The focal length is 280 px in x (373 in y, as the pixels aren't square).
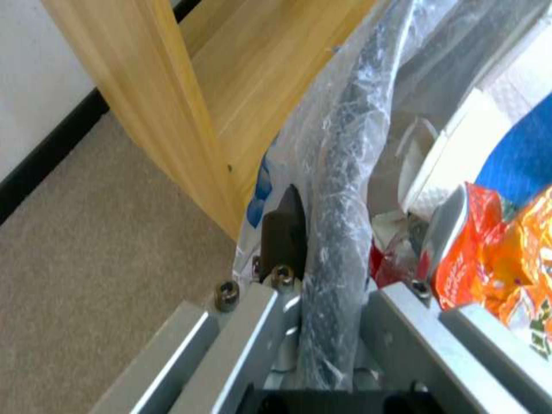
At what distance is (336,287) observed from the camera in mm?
90

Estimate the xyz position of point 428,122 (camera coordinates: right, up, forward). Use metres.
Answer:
(0.078, 0.034, 0.144)

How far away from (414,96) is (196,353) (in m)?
0.140

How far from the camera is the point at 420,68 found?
0.460 ft

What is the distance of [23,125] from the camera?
1.890 feet

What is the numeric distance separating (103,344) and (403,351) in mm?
534

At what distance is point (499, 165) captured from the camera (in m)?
0.141

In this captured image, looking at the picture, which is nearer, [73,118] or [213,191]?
[213,191]

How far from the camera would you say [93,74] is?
1.597ft

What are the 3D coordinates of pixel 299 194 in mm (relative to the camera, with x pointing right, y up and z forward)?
(10, 5, 127)

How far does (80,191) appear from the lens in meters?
0.608

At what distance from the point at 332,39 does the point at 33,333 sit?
68.9 centimetres

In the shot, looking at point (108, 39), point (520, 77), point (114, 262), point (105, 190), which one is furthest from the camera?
point (105, 190)

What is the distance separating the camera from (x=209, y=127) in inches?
11.68

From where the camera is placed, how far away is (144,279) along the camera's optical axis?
51.2 cm

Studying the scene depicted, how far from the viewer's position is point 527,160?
5.43 inches

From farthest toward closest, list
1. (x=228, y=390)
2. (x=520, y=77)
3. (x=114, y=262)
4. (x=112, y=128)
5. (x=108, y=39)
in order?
1. (x=112, y=128)
2. (x=114, y=262)
3. (x=108, y=39)
4. (x=520, y=77)
5. (x=228, y=390)

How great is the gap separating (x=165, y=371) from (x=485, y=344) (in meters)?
0.082

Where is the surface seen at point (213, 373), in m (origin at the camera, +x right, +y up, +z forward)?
(-0.015, -0.030, 0.068)

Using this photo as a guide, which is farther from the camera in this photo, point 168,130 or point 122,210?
point 122,210

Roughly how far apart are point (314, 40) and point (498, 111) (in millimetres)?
481

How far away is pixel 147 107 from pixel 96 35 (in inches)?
3.22

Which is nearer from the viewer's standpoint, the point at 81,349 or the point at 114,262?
the point at 81,349
